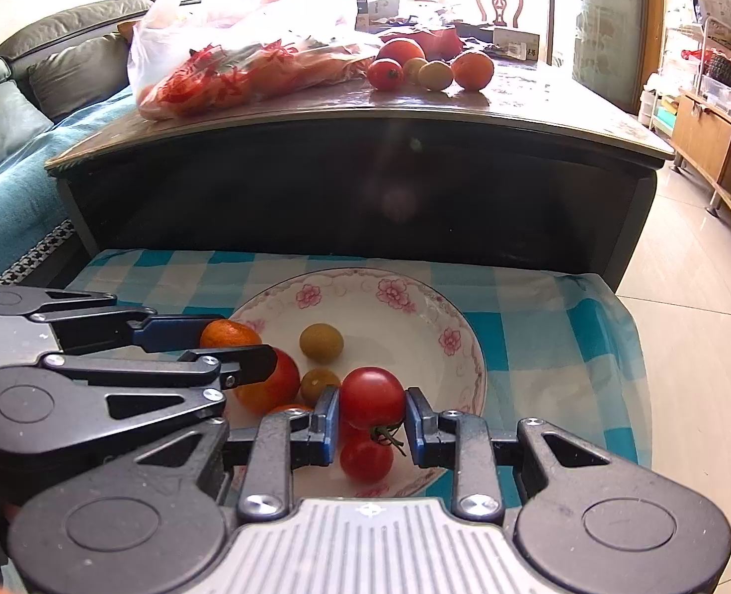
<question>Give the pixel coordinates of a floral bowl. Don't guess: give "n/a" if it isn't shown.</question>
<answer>column 458, row 357</answer>
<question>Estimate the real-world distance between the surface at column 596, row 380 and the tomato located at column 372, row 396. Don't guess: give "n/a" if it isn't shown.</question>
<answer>0.16 m</answer>
